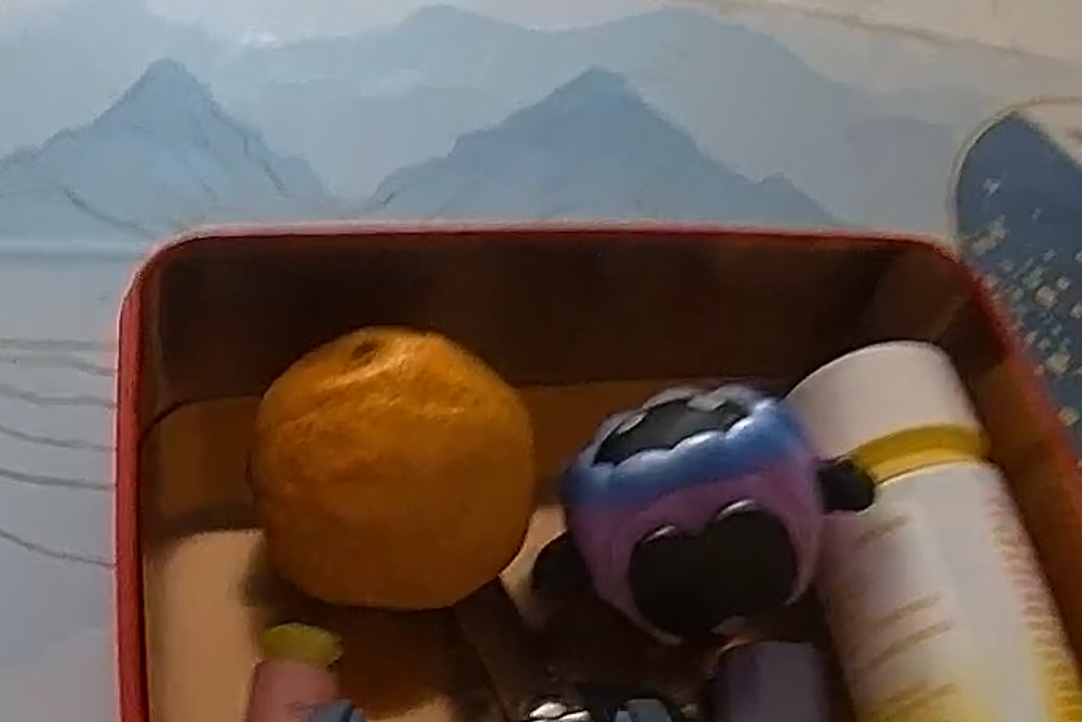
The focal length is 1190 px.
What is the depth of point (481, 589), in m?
0.235
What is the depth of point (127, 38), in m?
0.345
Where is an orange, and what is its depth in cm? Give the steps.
Position in the image: (392, 465)
Edges: (251, 453), (533, 484)
Apparent span = √((533 - 251)² + (484 - 453)²) = 284 px
Physical span ≈ 5.1 cm
Depth = focal length · physical span / apparent span = 1190 · 5.1 / 284 = 21.4 cm
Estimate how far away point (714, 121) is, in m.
0.367
